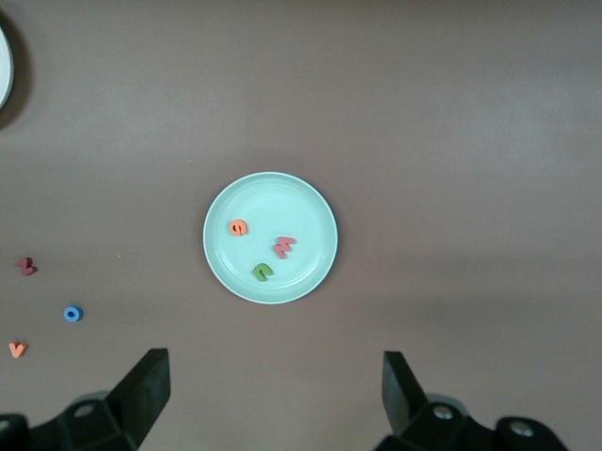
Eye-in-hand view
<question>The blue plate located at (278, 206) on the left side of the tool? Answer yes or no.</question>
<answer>Yes</answer>
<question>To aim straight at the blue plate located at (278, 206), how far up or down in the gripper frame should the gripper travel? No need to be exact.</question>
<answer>5 cm up</answer>
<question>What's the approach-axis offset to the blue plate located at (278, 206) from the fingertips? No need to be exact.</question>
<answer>Approx. 39 cm</answer>
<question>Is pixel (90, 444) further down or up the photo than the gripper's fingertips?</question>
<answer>Down</answer>
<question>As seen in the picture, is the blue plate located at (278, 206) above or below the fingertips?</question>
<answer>Above</answer>
